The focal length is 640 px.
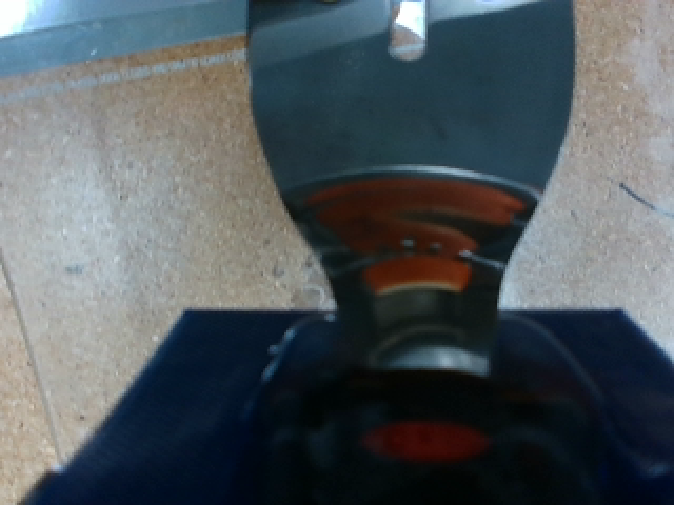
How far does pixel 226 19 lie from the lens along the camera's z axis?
0.17m

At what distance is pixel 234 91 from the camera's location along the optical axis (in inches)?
9.52

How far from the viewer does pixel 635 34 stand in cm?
25.0

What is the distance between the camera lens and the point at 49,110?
238 millimetres

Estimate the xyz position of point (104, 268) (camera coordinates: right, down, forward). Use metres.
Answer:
(-0.093, 0.007, 0.248)

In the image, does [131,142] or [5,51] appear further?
[131,142]

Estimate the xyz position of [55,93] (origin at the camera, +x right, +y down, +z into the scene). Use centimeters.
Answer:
(-10.7, -5.8, 23.7)

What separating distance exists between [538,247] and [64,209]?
185mm

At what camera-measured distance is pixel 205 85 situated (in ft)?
0.79

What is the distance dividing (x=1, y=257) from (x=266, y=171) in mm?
105

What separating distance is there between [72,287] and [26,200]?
1.43 inches

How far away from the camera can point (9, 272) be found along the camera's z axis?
24.6 centimetres

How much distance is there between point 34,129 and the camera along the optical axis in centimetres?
23.9

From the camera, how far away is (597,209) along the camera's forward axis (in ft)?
0.85

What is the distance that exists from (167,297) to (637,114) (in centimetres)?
19.8

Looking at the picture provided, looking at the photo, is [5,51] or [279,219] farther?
[279,219]

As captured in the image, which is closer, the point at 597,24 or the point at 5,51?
the point at 5,51

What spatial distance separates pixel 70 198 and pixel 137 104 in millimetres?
44

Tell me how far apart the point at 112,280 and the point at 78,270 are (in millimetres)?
13

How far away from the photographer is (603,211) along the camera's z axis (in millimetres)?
260

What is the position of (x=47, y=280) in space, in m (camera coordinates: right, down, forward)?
(-0.115, 0.011, 0.248)
